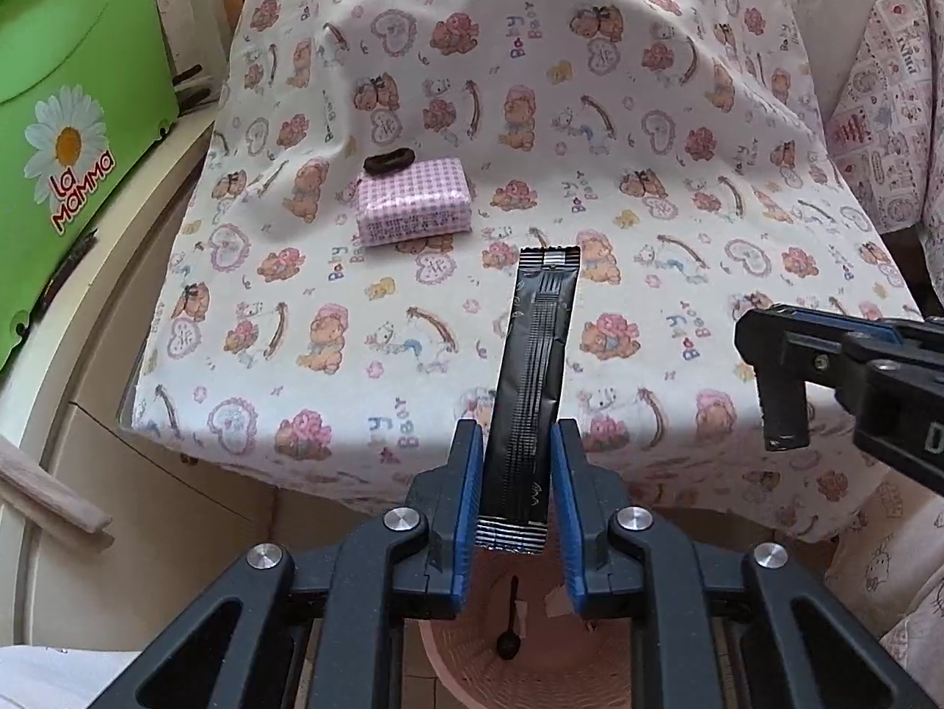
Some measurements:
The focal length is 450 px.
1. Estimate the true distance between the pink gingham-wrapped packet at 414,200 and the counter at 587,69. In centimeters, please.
15.7cm
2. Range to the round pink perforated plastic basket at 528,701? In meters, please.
0.317m
